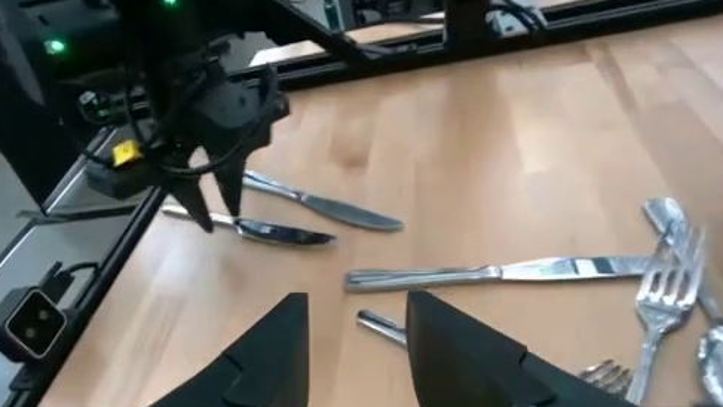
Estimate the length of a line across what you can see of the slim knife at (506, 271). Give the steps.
Physical size ~ 20.2 cm
Endpoints: (346, 281), (647, 264)
Size in the image = sqrt((647 - 346)**2 + (281 - 264)**2) = 301 px
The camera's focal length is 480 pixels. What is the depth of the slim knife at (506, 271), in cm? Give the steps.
Depth = focal length * physical size / size in the image = 480 * 20.2 / 301 = 32.2 cm
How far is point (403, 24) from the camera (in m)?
0.73
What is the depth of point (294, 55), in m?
0.75
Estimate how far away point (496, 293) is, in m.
0.33
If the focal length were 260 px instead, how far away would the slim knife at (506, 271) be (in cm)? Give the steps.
Depth = focal length * physical size / size in the image = 260 * 20.2 / 301 = 17.4 cm
